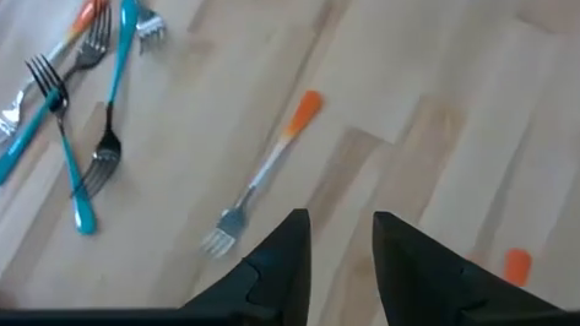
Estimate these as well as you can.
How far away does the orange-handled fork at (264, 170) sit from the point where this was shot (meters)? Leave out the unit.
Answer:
0.340
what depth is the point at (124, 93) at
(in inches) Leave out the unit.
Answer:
14.8
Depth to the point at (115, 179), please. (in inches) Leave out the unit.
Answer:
14.3
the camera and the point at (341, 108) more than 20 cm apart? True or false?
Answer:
True
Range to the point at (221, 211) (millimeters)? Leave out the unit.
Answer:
342
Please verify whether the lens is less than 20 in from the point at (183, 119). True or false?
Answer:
True
